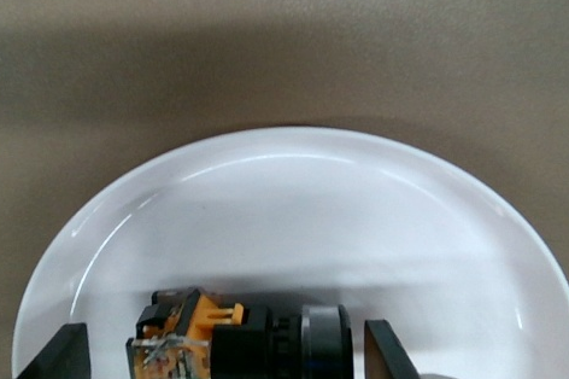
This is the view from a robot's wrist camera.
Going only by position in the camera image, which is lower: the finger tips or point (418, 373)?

point (418, 373)

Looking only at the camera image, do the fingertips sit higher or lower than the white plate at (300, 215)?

lower

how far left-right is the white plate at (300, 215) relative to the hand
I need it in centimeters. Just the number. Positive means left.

-2.5

